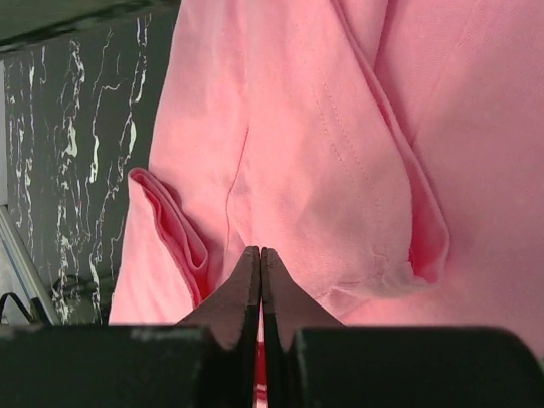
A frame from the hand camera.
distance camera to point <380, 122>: 13.8 centimetres.
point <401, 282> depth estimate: 13.4 centimetres.
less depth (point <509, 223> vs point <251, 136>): Point <509, 223>.
